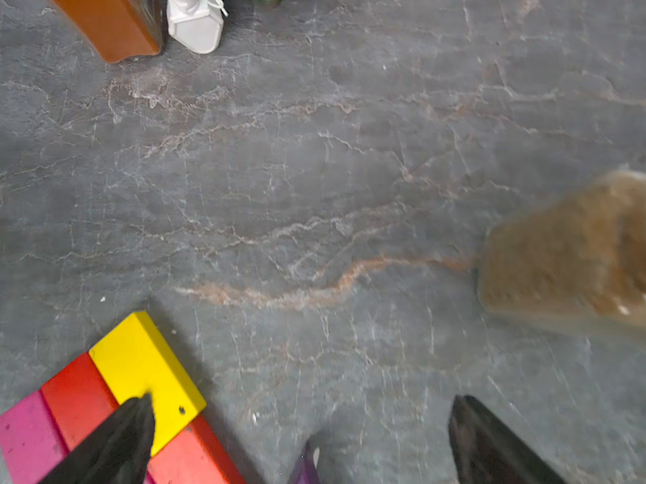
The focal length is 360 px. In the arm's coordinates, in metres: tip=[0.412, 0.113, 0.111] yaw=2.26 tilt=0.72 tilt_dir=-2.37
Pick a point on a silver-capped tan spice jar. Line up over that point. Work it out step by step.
Silver-capped tan spice jar: pixel (583, 270)
Going straight down, the gripper lands at: (315, 362)
Error right in the image ≈ 0.091 m
Error up in the image ≈ 0.038 m
Image right, in the arm's axes = (cos(yaw), sin(yaw)) = (cos(2.26), sin(2.26)) = (-0.636, 0.772)
Image up, in the arm's axes = (-sin(yaw), cos(yaw)) = (-0.772, -0.636)
Move = error right · image right + error up · image up = 0.091 · (-0.636, 0.772) + 0.038 · (-0.772, -0.636) = (-0.087, 0.046) m
Goal = tip + move = (0.412, 0.113) + (-0.087, 0.046) = (0.325, 0.159) m
Distance to move = √((-0.087)² + 0.046²) = 0.098 m
Lined up before moving (within 0.02 m)? 0.098 ≥ 0.02, so no
